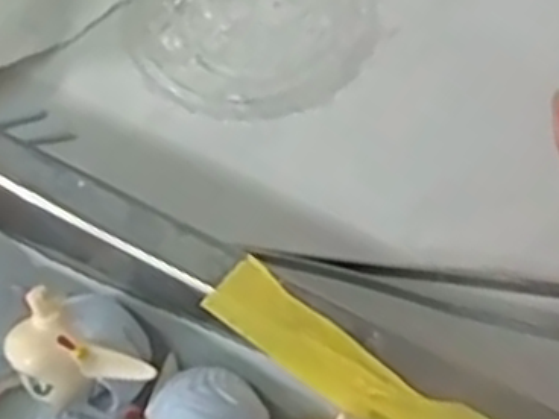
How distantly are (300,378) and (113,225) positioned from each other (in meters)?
0.05

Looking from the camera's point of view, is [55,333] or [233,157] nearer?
[55,333]

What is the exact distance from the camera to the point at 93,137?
23.7 centimetres

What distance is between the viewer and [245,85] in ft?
0.78

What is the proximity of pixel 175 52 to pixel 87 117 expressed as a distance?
0.03 m

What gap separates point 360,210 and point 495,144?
3.5cm

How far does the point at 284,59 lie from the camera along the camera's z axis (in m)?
0.24

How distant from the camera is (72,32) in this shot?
0.25 metres

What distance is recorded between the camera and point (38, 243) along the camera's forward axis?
0.22 meters

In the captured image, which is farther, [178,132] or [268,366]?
[178,132]

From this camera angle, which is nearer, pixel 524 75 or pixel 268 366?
pixel 268 366

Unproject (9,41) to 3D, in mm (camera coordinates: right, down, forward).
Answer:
(-65, -40, 236)

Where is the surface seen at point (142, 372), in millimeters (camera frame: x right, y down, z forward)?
(-26, 31, 191)

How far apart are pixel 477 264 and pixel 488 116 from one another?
0.04 m

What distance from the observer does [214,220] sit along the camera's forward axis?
8.95 inches

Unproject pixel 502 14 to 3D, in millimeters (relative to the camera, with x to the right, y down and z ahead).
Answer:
(53, -47, 243)

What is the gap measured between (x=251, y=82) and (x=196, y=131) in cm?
1.8

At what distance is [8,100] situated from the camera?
0.795 ft

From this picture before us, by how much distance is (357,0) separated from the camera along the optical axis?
0.24 metres

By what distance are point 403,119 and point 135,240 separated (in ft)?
0.23

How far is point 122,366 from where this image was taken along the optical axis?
192 mm
